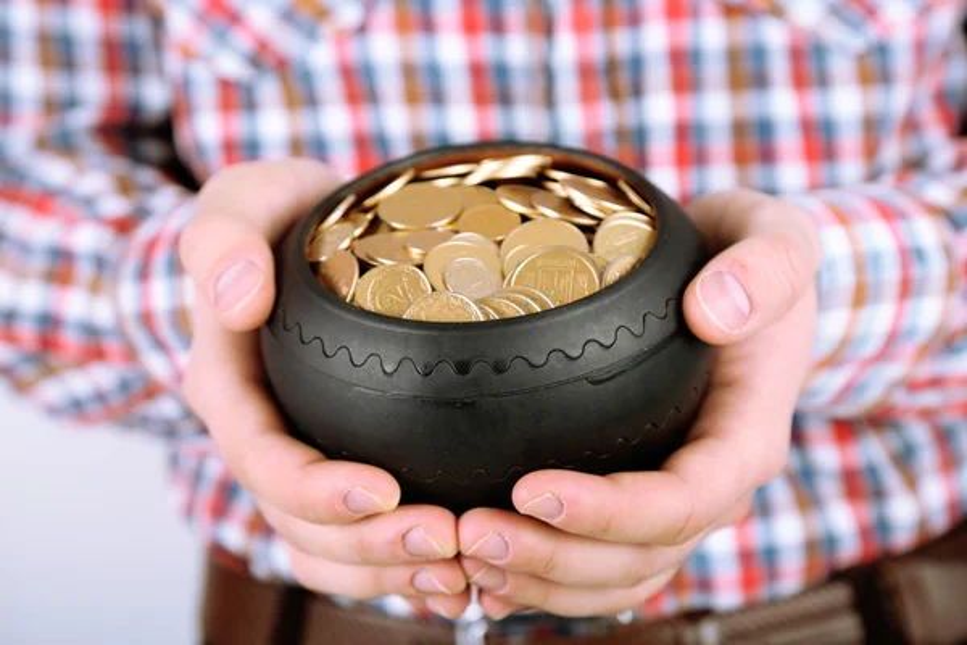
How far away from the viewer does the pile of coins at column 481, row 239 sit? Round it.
The distance between the lens and the pile of coins at column 481, row 239 is 16 in.
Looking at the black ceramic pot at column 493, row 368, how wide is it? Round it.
The black ceramic pot at column 493, row 368 is roughly 5 in across.
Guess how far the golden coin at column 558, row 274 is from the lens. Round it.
The estimated depth of the golden coin at column 558, row 274 from the camera is 15 in.
